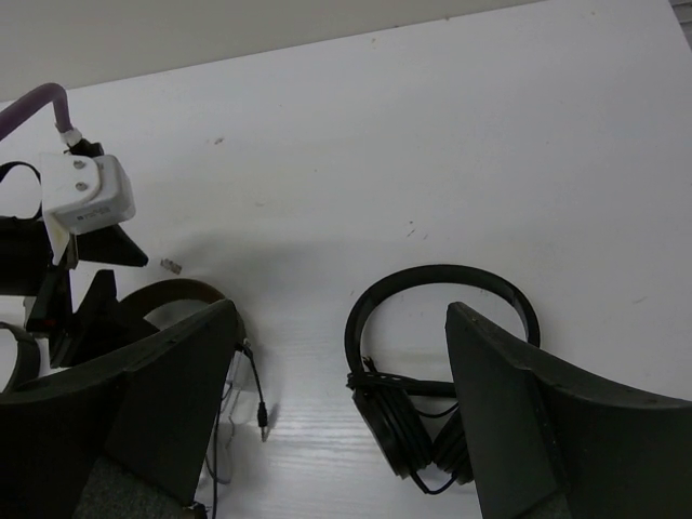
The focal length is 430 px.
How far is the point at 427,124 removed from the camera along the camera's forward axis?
0.456m

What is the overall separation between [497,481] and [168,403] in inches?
3.06

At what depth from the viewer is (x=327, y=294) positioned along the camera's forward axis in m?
0.400

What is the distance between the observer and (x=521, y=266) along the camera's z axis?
371 millimetres

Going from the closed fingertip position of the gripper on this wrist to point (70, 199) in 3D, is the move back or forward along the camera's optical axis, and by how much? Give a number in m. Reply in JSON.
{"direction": "forward", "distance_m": 0.106}

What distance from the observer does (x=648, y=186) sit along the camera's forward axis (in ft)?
1.236

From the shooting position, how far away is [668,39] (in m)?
0.437

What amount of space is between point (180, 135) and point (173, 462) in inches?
20.10

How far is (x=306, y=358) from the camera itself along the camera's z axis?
378mm

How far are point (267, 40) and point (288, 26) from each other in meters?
0.036

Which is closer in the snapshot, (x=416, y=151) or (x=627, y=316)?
(x=627, y=316)

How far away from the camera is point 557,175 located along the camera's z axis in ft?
1.311

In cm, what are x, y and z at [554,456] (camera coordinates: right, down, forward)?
(3.3, 3.3, 6.9)

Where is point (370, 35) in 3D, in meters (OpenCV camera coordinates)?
(0.019, -0.280, 0.534)

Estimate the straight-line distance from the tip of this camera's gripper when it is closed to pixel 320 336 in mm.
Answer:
242

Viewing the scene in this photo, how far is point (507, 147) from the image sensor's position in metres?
0.424

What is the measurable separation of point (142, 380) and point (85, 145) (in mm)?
249

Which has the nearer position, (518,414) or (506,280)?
(518,414)

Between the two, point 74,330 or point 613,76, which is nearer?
point 74,330

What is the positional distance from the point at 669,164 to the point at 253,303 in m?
0.407

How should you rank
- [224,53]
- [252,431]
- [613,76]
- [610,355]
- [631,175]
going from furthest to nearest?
[224,53], [613,76], [631,175], [252,431], [610,355]

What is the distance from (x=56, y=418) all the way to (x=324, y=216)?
38.0cm

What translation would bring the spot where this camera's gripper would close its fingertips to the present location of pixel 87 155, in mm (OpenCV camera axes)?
(-167, -84, 121)

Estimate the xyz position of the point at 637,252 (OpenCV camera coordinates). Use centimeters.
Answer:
(23.8, -0.3, 35.5)

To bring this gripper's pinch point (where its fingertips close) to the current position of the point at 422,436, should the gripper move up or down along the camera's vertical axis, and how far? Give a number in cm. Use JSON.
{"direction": "down", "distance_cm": 10.2}

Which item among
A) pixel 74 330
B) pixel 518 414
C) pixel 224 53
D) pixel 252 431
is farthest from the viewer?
pixel 224 53

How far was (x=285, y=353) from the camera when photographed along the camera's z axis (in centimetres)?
38.4
